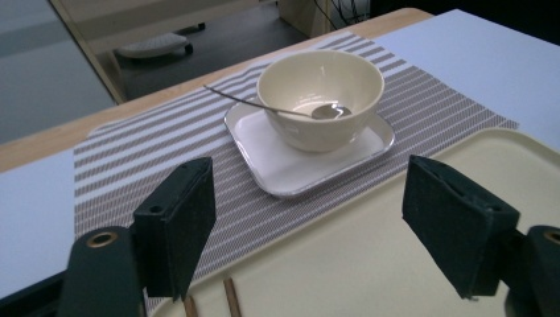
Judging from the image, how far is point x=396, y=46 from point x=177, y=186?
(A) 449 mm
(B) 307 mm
(A)
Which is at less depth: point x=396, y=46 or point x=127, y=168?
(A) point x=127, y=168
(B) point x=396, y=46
(A)
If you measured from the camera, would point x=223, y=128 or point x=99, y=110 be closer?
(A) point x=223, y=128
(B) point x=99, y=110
(A)
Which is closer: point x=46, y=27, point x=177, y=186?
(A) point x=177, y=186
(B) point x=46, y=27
(A)
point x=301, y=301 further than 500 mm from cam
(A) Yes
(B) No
(B)
